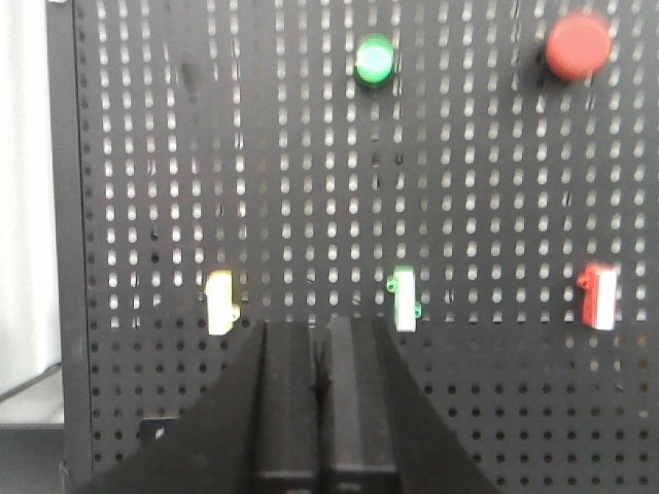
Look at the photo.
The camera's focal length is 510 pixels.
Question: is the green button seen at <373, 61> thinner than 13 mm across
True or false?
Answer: false

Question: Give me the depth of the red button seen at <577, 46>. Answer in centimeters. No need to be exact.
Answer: 32 cm, roughly.

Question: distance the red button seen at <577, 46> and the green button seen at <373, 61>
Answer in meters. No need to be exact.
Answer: It's about 0.13 m.

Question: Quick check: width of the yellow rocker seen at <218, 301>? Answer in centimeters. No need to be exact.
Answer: 2 cm wide.

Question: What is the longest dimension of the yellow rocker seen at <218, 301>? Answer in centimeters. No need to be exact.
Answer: That's around 4 cm.

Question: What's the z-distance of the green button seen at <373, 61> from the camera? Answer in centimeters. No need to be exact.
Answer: The camera is 33 cm from the green button seen at <373, 61>.

